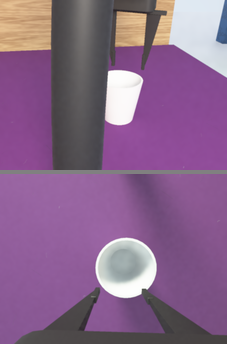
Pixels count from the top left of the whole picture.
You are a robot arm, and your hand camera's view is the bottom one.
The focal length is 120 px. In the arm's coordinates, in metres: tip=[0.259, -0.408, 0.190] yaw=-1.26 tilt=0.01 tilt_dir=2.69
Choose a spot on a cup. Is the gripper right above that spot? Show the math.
Cup: pixel (125, 267)
Going straight down, the gripper lands at: (119, 274)
Error right in the image ≈ 0.013 m
Error up in the image ≈ 0.015 m
Image right, in the arm's axes = (cos(yaw), sin(yaw)) = (cos(-1.26), sin(-1.26)) = (0.306, -0.952)
Image up, in the arm's axes = (-sin(yaw), cos(yaw)) = (0.952, 0.306)
Move = error right × image right + error up × image up = 0.013 × (0.306, -0.952) + 0.015 × (0.952, 0.306) = (0.018, -0.008) m
Goal = tip + move = (0.259, -0.408) + (0.018, -0.008) = (0.277, -0.416) m
Length of the move = √(0.018² + (-0.008)²) = 0.01970 m
Lined up (within 0.02 m)? 0.01970 < 0.02, so yes
